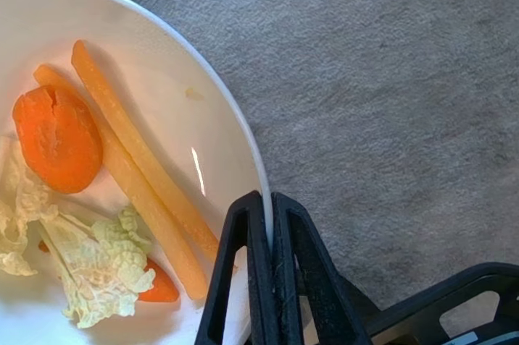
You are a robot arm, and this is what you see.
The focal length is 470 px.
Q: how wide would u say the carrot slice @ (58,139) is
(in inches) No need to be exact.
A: roughly 1in
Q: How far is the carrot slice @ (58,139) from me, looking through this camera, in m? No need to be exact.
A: roughly 0.15m
